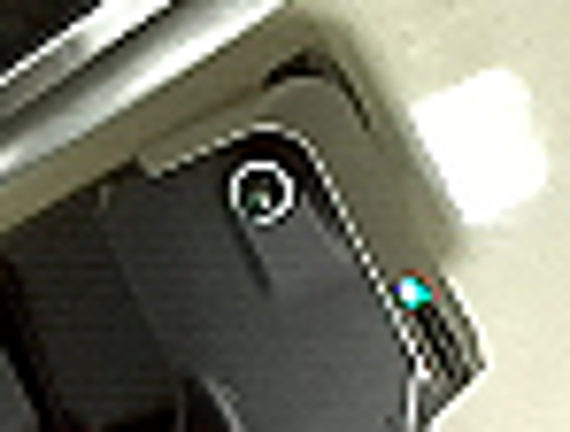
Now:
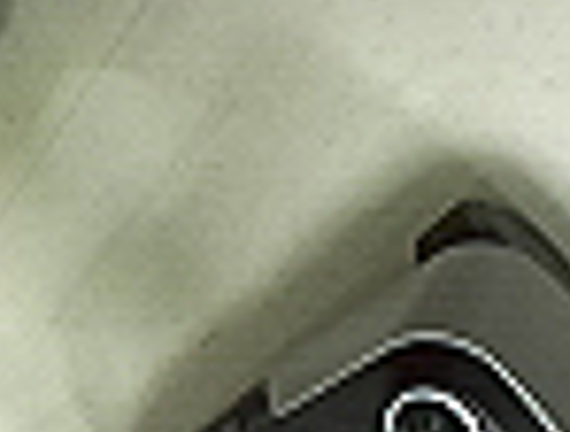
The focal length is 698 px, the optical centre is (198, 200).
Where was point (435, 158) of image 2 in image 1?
[294, 12]
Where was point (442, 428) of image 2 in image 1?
[269, 188]
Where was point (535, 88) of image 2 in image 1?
out of view
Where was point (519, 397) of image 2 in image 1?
[320, 174]
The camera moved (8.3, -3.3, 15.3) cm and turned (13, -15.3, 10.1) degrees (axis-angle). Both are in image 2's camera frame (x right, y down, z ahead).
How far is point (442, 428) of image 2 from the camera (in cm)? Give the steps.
Match in image 1: (269, 188)
Lens distortion: small
Corrected for the turn = (269, 188) rotated by (-13, 15.3, -10.1) degrees = (482, 322)
Parallax in y = 322 - 428 = -106 px
Pixels from centre = 322 - 200 = 122 px
Depth = (focal length * move down - pixels from centre * move ahead) / parallax = (698 * (-3.3) - 122 * 15.3) / (-106) = (-2303.4 - 1866.6) / (-106) = -4170 / (-106) = 39.3 cm
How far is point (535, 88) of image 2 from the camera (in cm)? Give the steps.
Match in image 1: out of view, so can't triangulate
Estimated depth ≈ 59.8 cm
